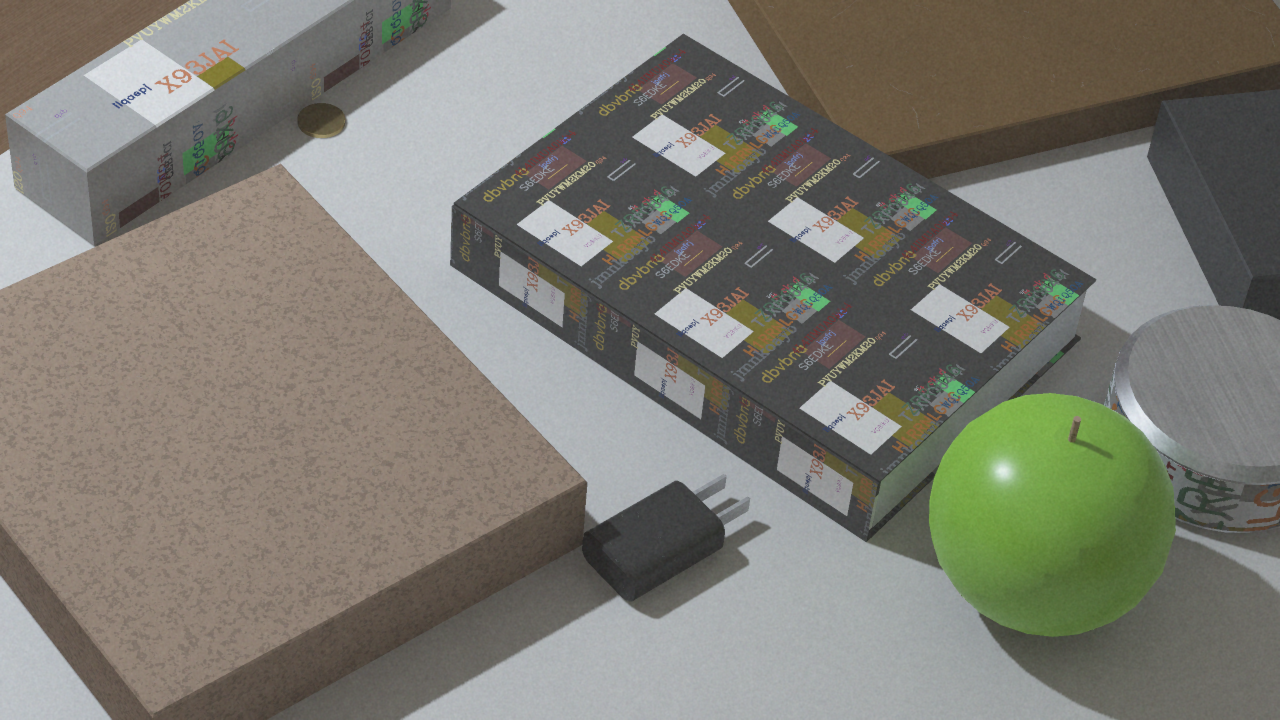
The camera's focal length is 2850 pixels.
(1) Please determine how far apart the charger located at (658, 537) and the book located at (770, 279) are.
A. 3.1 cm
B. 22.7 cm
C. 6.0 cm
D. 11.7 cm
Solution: D.
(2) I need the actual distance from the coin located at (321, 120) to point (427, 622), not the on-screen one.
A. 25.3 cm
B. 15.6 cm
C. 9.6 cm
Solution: A.
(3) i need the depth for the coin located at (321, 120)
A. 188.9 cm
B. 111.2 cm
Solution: B.
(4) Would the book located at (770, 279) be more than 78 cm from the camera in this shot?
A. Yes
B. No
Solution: A.
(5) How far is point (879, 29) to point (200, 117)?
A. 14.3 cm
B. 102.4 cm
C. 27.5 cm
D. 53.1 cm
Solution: C.
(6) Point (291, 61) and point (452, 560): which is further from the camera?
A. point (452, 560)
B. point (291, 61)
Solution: B.
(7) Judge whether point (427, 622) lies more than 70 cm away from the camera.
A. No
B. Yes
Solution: B.
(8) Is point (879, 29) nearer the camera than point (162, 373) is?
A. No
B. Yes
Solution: A.
